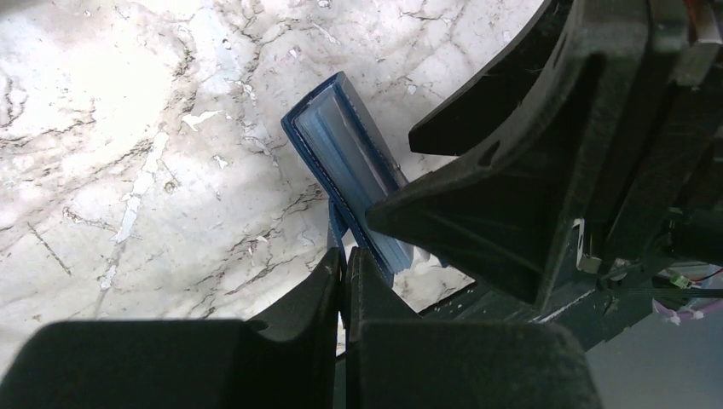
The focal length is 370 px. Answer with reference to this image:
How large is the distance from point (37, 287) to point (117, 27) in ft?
0.453

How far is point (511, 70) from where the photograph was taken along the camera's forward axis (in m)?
0.157

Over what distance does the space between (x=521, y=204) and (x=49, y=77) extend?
0.218 m

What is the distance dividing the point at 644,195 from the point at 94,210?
0.236 metres

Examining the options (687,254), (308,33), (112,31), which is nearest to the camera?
(112,31)

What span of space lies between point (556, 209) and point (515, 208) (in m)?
0.016

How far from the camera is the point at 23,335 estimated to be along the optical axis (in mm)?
190

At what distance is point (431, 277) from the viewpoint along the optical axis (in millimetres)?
271

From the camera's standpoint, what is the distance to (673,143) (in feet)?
0.288

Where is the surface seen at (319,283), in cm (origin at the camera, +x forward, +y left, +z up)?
(10.1, 1.3, -2.0)

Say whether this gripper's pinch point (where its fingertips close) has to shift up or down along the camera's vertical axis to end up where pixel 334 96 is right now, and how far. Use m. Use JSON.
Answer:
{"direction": "up", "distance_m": 0.066}

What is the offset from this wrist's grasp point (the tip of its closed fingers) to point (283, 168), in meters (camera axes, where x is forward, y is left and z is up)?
(0.071, 0.041, 0.043)

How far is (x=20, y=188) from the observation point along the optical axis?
0.585 ft

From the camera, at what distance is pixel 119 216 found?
0.195 m

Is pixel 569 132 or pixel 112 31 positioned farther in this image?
pixel 112 31

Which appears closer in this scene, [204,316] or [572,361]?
[572,361]

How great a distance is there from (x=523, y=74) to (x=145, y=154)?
190 mm

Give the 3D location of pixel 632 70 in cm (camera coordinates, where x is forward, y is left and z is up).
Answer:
(7.2, -5.2, 2.7)

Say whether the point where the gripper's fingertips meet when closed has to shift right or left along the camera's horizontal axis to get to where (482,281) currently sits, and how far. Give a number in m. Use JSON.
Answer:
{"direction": "right", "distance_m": 0.054}

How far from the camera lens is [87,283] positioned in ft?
0.641

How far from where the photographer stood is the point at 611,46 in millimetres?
70

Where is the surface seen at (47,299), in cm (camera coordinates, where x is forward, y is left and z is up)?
(19.1, 16.6, -4.7)

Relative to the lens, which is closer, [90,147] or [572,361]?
[572,361]

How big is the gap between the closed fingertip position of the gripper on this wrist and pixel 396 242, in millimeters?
34

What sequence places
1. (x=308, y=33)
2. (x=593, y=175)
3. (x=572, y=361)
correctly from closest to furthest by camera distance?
(x=572, y=361)
(x=593, y=175)
(x=308, y=33)

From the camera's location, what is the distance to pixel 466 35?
24.6cm

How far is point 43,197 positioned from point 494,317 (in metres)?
0.306
